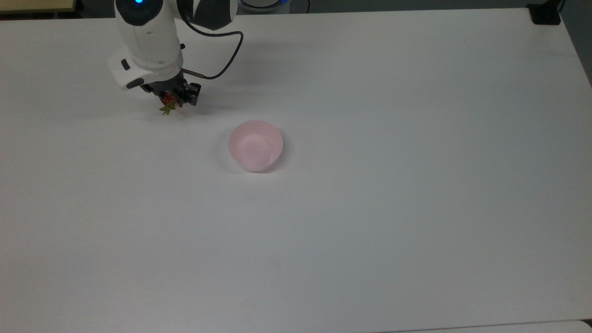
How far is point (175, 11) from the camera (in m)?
0.682
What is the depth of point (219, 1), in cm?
66.4
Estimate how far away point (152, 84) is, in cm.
79.1
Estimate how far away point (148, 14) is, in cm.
60.1
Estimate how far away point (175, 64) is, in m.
0.735
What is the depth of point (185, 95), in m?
0.895
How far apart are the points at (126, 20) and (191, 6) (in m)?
0.114
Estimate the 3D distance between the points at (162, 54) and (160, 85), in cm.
11.7
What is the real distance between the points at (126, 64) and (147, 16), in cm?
15.1
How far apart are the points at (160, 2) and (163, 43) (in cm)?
6.8
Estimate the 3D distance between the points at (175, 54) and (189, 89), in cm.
14.0
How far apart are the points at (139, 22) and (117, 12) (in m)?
0.036
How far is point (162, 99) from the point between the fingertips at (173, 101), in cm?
2.9
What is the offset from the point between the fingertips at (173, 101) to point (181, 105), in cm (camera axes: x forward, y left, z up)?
-1.5, -2.3, -1.2
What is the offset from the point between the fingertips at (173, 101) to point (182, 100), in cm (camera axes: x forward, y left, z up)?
-4.3, -3.4, -0.6
